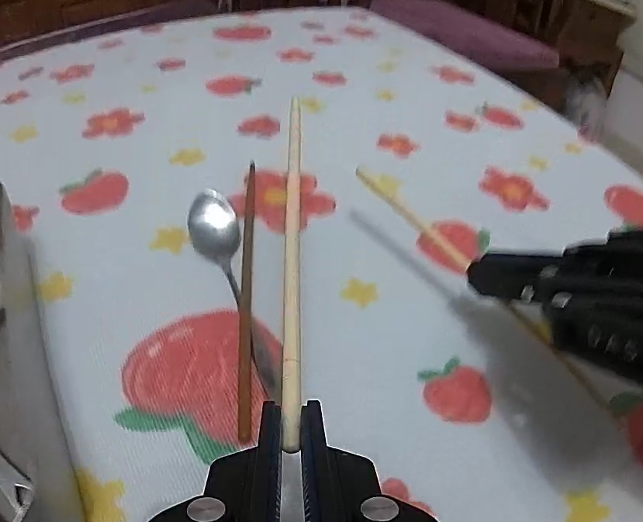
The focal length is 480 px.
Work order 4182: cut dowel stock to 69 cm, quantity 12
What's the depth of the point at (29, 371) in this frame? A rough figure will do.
153 millimeters
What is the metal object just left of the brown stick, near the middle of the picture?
A spoon
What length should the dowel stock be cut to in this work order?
The dowel stock should be cut to 69 cm.
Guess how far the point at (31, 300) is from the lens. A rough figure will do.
208 millimeters
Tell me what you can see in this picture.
Two black grippers hold pale wooden sticks above a white tablecloth printed with red fruit, red flowers and yellow stars, with a metal spoon and a darker brown stick lying on it.
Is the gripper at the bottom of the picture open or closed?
Nearly closed, around a pale stick
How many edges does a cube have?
A cube has 12 edges.
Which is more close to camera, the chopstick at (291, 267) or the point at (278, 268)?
the chopstick at (291, 267)
